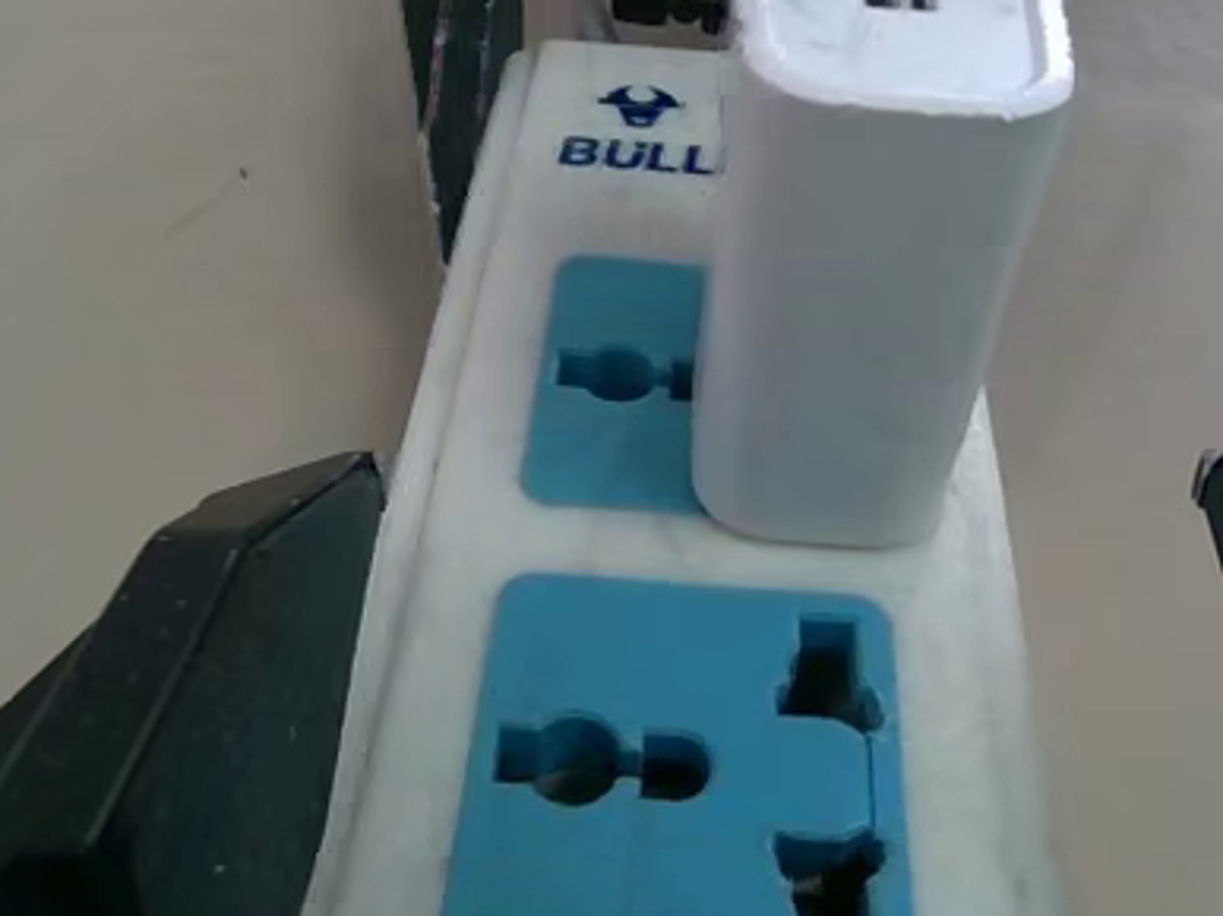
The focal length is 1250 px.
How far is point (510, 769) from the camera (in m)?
0.10
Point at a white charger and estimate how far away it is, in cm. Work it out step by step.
Pixel: (876, 210)
Opposite edges: (722, 187), (1034, 213)
Apparent span = sqrt((1034 - 722)^2 + (213 - 187)^2) = 313 px
True span: about 2.4 cm
Distance = focal length * true span / apparent span = 1250 * 2.4 / 313 = 9.6 cm
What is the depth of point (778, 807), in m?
0.10
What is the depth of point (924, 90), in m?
0.09
